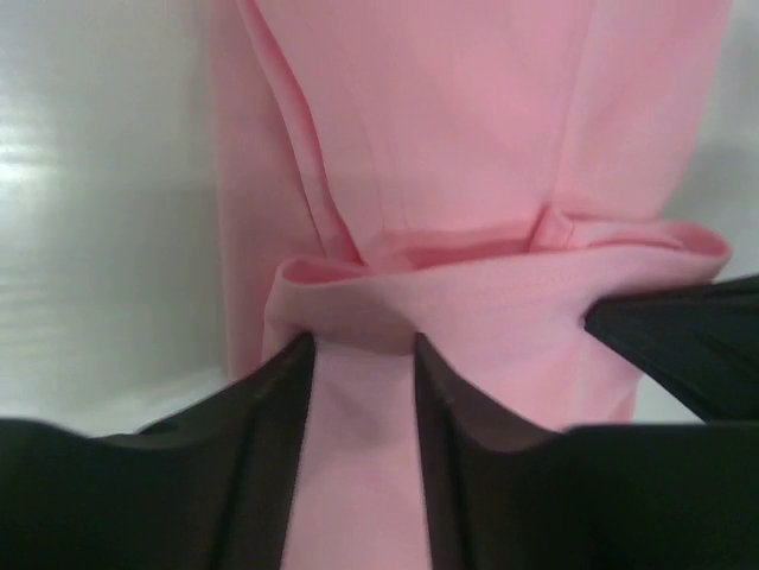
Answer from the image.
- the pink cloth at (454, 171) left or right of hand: right
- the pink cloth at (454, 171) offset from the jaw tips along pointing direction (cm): 4.8
